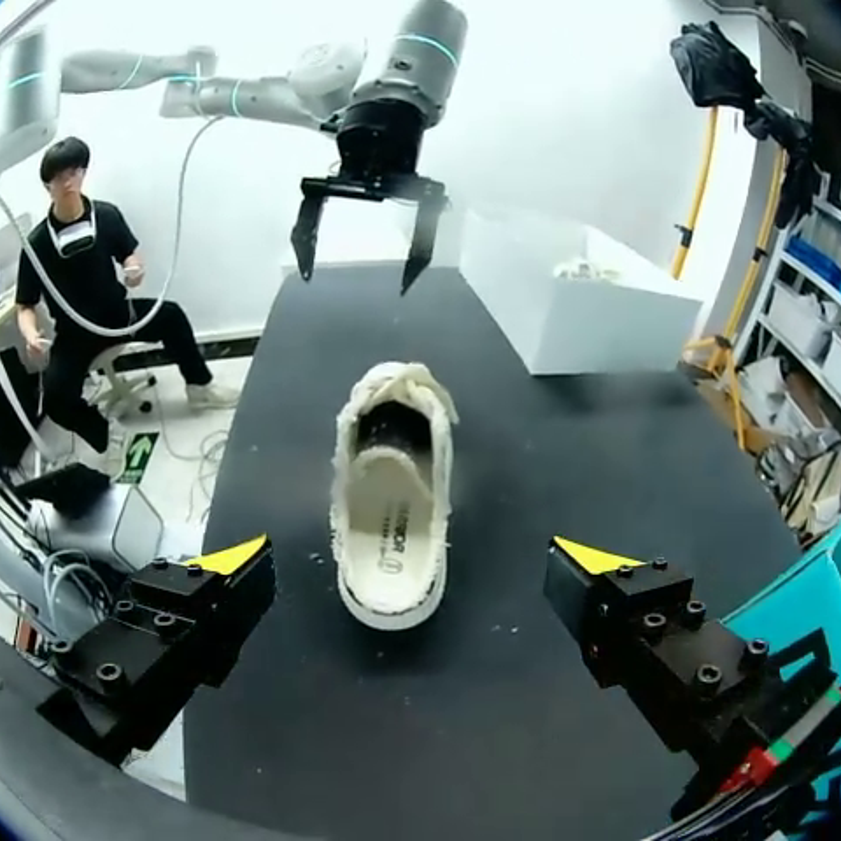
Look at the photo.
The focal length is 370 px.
Operator: What would you say the width of the shoe is? Answer in a sentence.
Robot: Width-wise, the shoe comes in at 8.1 cm.
Operator: What's the camera depth reading for the shoe? Answer in a sentence.
Robot: The scene depth at the shoe is 27.2 cm.
